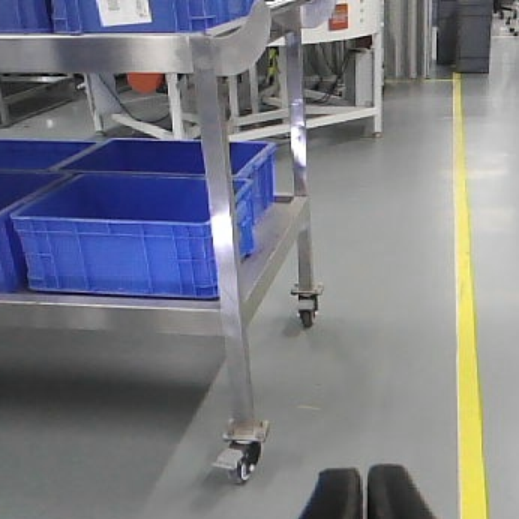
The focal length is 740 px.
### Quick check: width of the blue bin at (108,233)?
about 0.40 m

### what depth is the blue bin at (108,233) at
about 1.48 m

